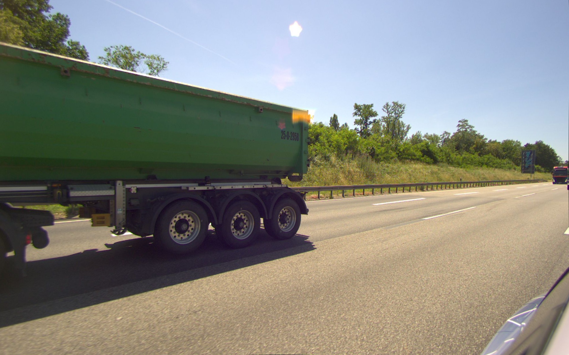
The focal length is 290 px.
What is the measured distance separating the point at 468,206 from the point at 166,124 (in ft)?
45.5

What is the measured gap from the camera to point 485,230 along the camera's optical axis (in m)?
7.81

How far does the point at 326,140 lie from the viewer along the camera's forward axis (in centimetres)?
3340

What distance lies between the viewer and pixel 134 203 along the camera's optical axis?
5296 millimetres

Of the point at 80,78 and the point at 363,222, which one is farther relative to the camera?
the point at 363,222

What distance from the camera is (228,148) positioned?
6.07 m

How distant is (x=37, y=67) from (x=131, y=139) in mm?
1477

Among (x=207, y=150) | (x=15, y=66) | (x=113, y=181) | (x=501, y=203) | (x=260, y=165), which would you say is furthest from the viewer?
(x=501, y=203)

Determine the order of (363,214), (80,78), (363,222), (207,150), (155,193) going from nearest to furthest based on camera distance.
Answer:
(80,78)
(155,193)
(207,150)
(363,222)
(363,214)

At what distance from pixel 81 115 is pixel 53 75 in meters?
0.61

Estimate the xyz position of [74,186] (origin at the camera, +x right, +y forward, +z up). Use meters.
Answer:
(-3.29, 4.68, -0.18)

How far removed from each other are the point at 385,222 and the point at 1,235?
29.1ft

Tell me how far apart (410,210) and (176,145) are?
1026cm

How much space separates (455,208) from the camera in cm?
1321

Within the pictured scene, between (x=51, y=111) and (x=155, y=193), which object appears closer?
(x=51, y=111)

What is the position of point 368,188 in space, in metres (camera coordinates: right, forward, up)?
(7.52, 25.16, -1.20)

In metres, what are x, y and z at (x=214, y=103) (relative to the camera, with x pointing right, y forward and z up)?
(-1.33, 5.86, 1.35)

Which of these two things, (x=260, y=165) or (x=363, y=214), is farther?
(x=363, y=214)

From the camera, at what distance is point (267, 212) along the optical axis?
6.69 metres

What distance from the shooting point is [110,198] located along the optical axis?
465 cm

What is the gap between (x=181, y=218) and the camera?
5.51 m

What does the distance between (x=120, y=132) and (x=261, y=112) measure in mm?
2993

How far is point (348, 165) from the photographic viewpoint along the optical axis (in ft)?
90.3
